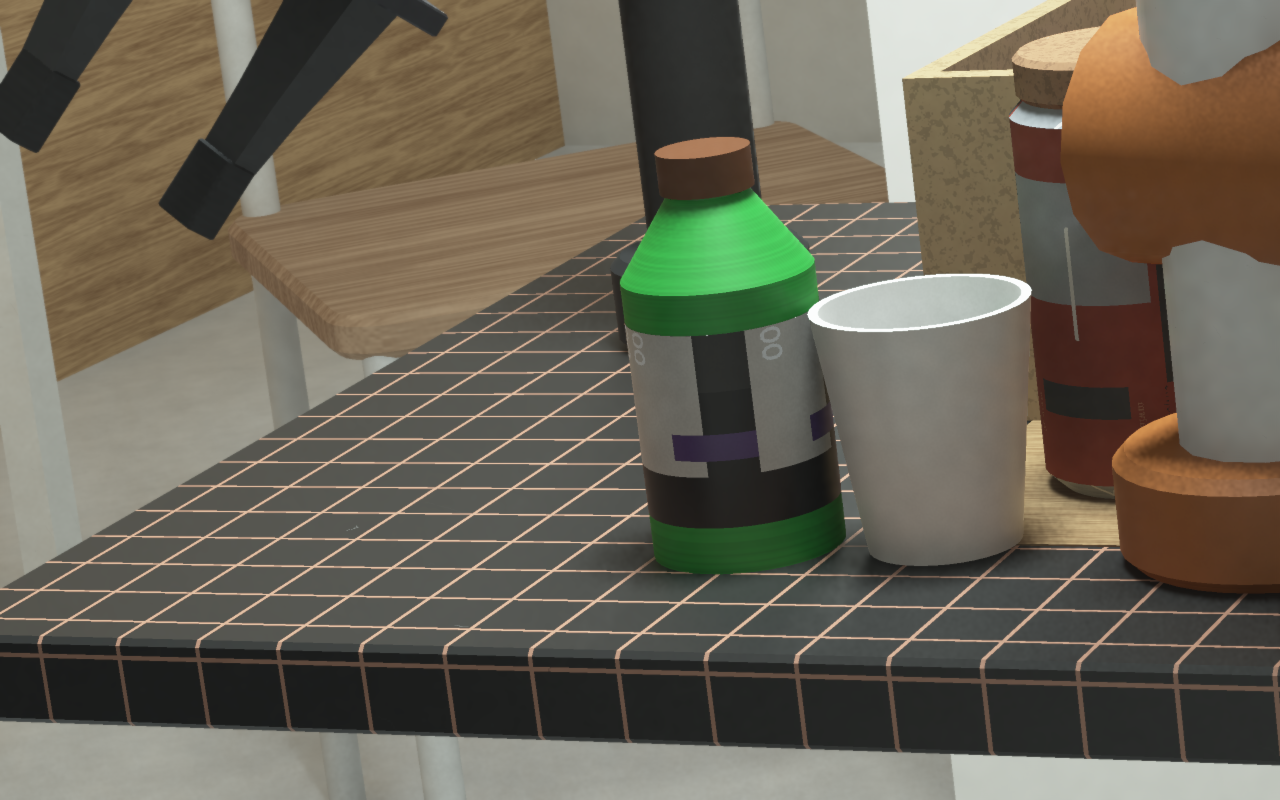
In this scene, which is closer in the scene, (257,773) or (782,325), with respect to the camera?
(782,325)

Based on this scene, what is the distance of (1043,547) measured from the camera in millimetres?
1427

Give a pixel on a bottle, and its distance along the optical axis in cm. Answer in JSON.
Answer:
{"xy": [728, 374], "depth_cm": 142.4}

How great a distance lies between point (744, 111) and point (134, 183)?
3.381m

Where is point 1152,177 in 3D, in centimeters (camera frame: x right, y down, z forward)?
(15.0, -6.5, 134.5)

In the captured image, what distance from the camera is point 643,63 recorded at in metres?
1.705

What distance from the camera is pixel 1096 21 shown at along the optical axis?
168.3cm

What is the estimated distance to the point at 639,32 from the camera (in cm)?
170.2

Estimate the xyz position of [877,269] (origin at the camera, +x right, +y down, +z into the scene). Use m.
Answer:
(0.094, -0.052, 1.819)

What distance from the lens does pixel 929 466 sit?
55.43 inches

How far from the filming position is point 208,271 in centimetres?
516.6

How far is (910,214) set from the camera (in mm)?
1908

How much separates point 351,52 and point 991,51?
57.9 cm

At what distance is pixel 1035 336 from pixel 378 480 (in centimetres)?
25.8

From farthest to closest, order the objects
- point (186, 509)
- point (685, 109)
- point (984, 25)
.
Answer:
point (984, 25) > point (685, 109) > point (186, 509)

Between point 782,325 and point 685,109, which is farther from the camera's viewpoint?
point 685,109

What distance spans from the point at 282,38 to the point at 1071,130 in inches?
14.70

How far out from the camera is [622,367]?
1.716 m
